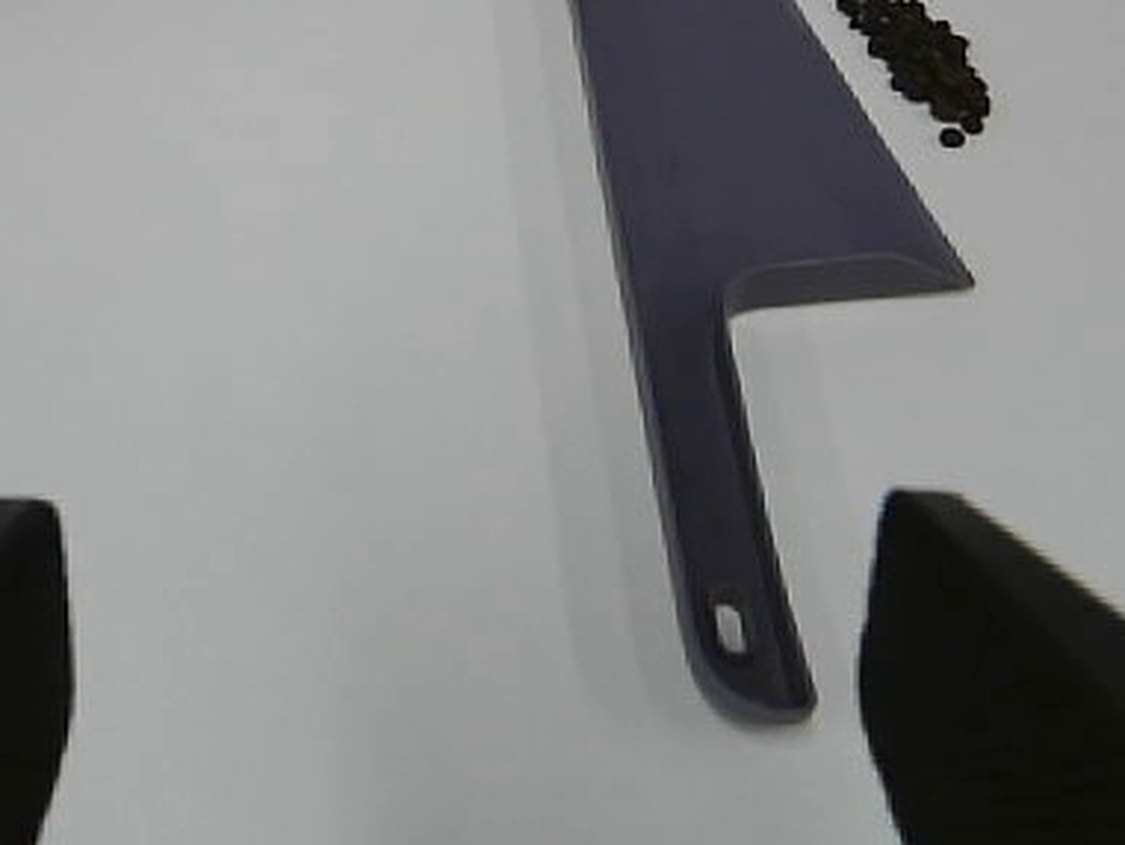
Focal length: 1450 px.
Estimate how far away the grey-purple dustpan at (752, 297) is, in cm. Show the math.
Real size ≈ 11.6 cm
Endpoints: (627, 320), (959, 260)
Apparent size = sqrt((959 - 627)^2 + (320 - 260)^2) = 337 px
Distance from the camera = focal length * real size / apparent size = 1450 * 11.6 / 337 = 49.9 cm
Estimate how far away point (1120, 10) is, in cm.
58.1
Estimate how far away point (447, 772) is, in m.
0.393
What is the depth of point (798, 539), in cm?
43.5
